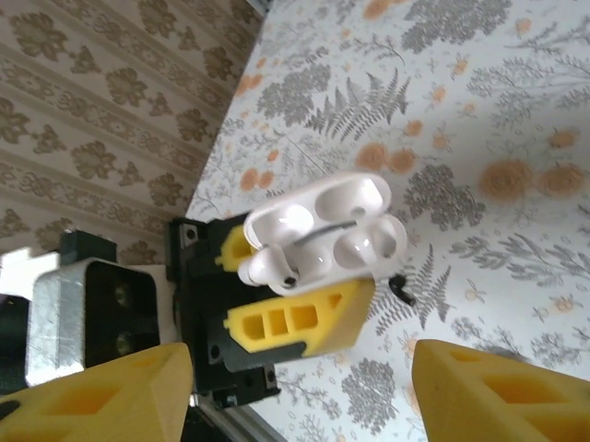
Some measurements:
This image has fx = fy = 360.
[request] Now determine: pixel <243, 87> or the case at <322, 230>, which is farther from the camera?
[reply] pixel <243, 87>
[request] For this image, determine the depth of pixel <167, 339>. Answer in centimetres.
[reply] 15.4 cm
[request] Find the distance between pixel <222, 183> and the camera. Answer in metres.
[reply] 0.611 m
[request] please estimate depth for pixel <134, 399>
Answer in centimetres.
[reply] 6.4 cm
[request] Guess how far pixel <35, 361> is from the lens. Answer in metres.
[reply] 0.122 m
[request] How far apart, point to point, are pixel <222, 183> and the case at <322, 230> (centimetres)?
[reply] 48.9 cm
